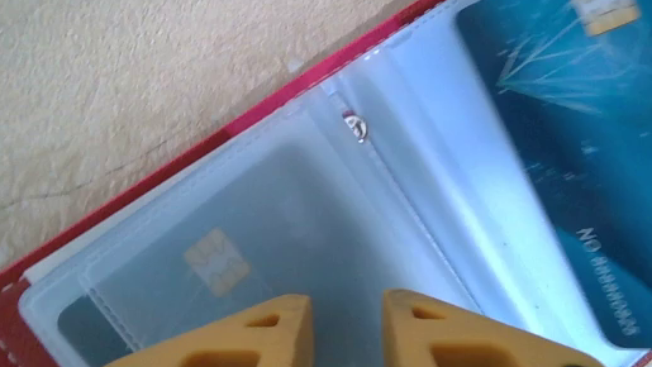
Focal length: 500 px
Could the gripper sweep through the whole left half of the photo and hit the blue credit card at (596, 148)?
No

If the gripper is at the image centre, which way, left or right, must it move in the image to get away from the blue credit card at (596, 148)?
Left

